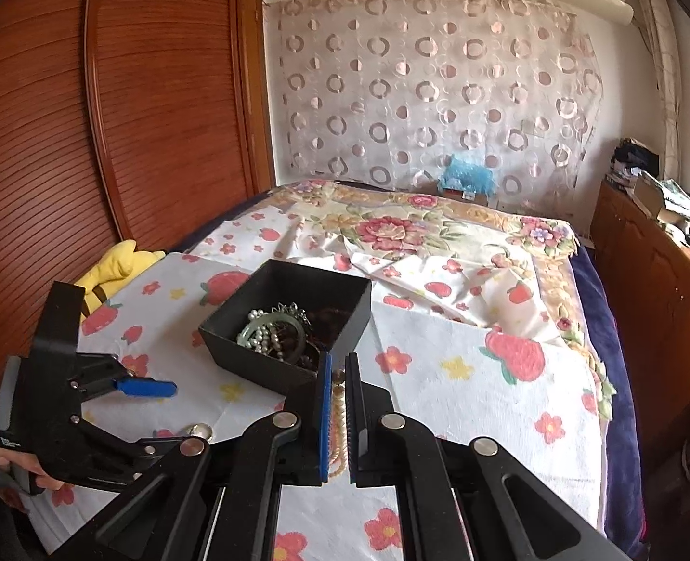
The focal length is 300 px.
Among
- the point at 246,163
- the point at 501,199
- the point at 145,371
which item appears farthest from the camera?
the point at 501,199

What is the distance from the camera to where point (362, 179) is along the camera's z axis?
2.106 metres

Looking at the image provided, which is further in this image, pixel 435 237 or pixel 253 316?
pixel 435 237

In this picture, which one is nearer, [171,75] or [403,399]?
[403,399]

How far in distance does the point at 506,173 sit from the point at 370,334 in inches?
73.43

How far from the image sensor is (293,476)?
65mm

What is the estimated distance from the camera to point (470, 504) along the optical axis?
53mm

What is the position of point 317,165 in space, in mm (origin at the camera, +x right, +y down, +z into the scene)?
(-213, -889, 2177)

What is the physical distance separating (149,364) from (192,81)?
109.5cm

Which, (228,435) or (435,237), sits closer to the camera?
(228,435)

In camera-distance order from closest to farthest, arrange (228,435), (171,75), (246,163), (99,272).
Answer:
(228,435), (99,272), (171,75), (246,163)

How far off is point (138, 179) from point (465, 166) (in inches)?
72.22

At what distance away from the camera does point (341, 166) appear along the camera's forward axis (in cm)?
211.3

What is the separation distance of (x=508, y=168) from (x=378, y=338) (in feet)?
6.127

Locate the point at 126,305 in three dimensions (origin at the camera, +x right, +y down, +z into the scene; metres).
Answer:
(-0.337, 0.036, 0.368)

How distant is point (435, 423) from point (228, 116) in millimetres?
1343

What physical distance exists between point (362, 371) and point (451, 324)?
120 millimetres

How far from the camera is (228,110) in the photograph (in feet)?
3.515

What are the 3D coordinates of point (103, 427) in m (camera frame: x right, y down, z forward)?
(-0.252, 0.152, 0.203)

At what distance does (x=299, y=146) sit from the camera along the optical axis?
212.8 centimetres

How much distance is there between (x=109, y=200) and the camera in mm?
690

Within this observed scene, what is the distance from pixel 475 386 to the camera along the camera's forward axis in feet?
0.822

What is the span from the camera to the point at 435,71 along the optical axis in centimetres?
147.4
